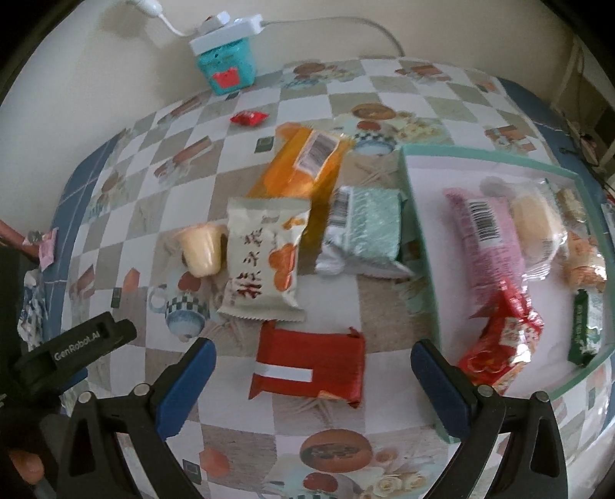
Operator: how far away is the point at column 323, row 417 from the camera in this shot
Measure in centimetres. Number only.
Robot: 14.4
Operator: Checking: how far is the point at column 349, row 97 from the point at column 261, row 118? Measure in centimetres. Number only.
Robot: 11.7
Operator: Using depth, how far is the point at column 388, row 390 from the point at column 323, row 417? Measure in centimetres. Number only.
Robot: 4.9
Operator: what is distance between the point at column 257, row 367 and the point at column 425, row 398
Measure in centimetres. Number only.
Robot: 12.0
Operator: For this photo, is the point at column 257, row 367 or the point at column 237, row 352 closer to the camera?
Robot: point at column 257, row 367
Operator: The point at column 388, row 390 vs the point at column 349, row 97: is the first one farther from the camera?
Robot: no
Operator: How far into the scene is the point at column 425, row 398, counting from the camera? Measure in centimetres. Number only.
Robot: 13.8
